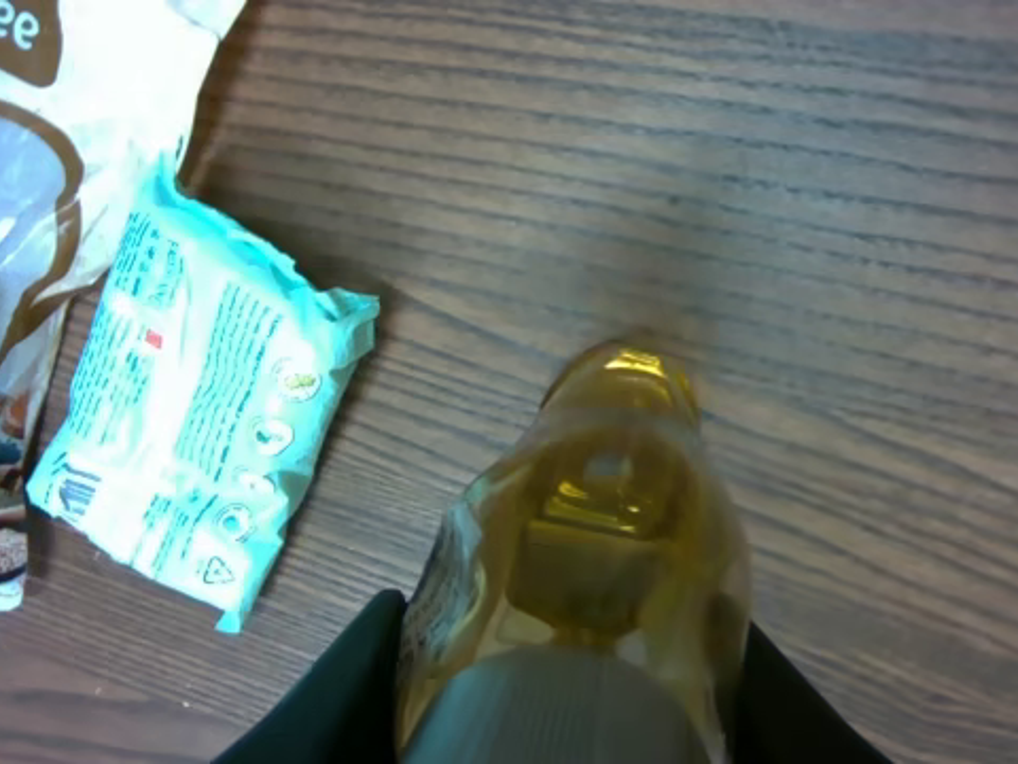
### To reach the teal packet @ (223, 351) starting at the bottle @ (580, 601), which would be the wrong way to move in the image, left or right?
right

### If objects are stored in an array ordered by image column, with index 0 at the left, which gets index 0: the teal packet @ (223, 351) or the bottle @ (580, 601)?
the teal packet

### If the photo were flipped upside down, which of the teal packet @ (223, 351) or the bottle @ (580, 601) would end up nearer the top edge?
the bottle

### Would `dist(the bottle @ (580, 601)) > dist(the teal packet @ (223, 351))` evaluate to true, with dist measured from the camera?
no

